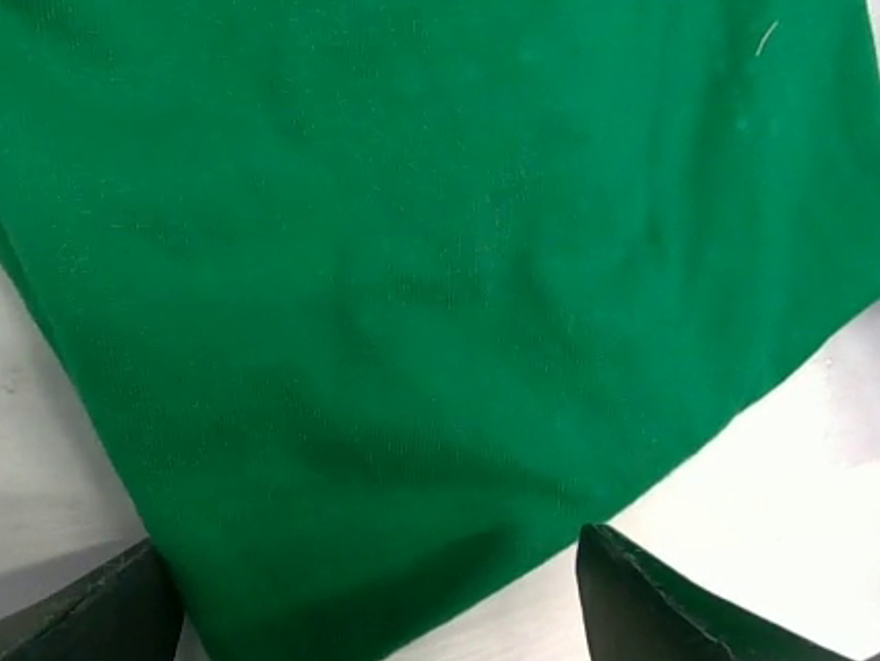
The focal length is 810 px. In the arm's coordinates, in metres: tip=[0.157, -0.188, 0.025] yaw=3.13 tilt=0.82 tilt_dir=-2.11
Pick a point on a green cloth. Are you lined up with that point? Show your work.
Green cloth: pixel (405, 224)
Spot straight below the gripper: (353, 522)
Error right in the image: about 0.014 m
Error up in the image: about 0.058 m
Image right, in the arm's axes = (cos(yaw), sin(yaw)) = (cos(3.13), sin(3.13)) = (-1.000, 0.012)
Image up, in the arm's axes = (-sin(yaw), cos(yaw)) = (-0.012, -1.000)
Move = error right * image right + error up * image up = 0.014 * (-1.000, 0.012) + 0.058 * (-0.012, -1.000) = (-0.015, -0.058) m
New position = tip + move = (0.157, -0.188) + (-0.015, -0.058) = (0.142, -0.246) m
Distance to move = sqrt((-0.015)^2 + (-0.058)^2) = 0.060 m
Lined up (within 0.02 m)? 0.060 >= 0.02, so no
